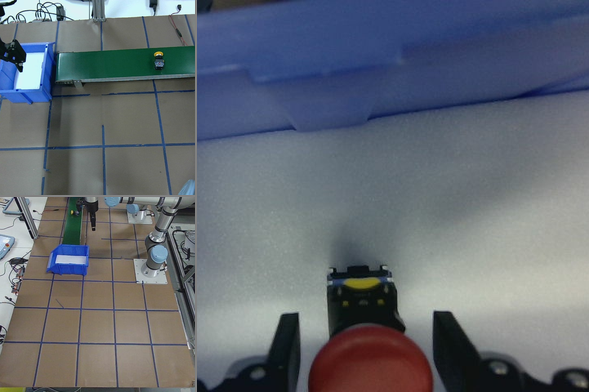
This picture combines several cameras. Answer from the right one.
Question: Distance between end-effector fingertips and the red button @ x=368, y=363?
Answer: 4.7 cm

